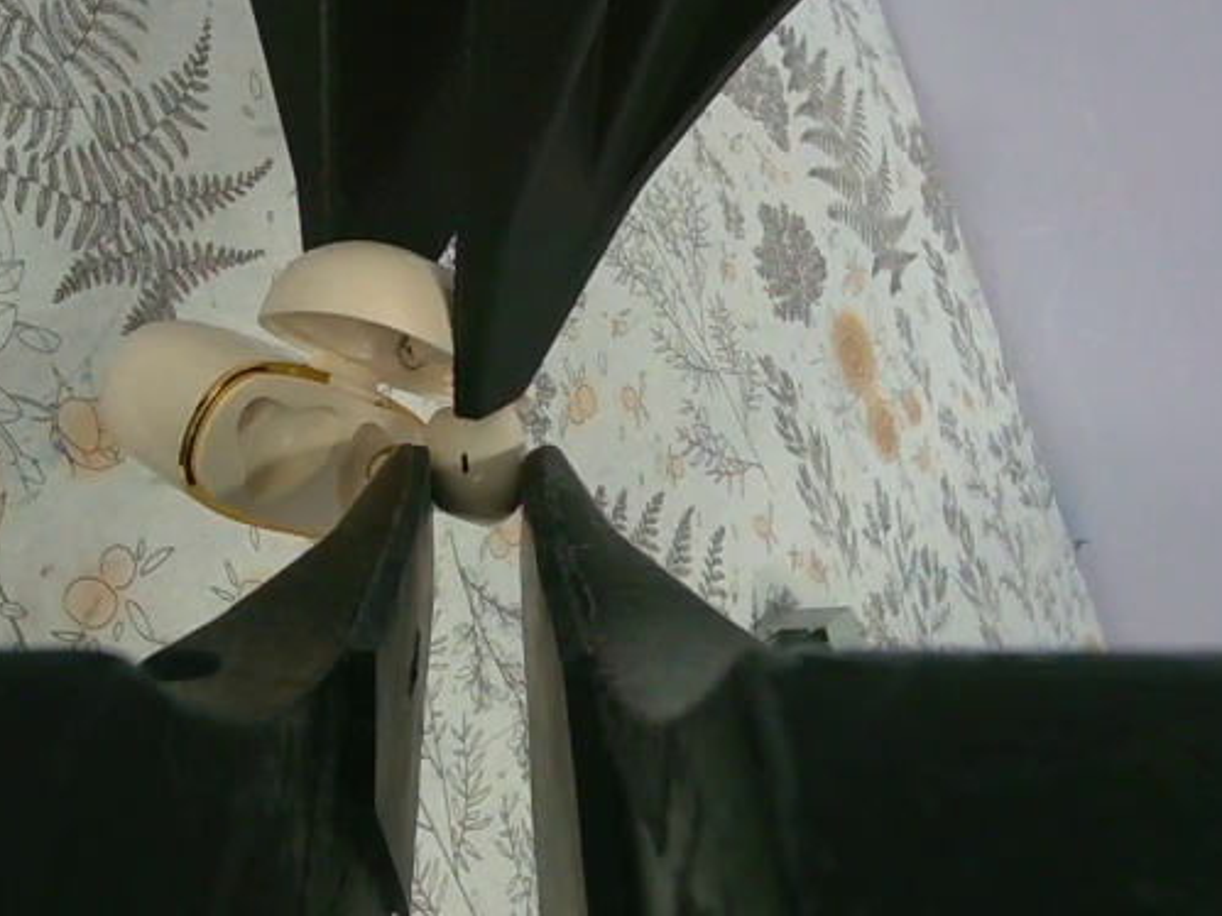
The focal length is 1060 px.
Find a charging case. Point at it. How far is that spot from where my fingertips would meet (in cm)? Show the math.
Where the fingertips would meet: pixel (474, 471), depth ~ 14.9 cm
Charging case: pixel (265, 427), depth ~ 14.4 cm
Forward = object depth - fingertip depth = 14.4 - 14.9 = -0.5 cm
Right of the fingertips ~ -2.8 cm
Down from the fingertips ~ -0.6 cm
Total distance = sqrt(forward**2 + right**2 + down**2) = sqrt((-0.5)**2 + (-2.8)**2 + (-0.6)**2) = 2.9 cm
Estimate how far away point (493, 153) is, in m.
0.13
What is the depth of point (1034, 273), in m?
0.62
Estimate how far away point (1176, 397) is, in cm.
59.4
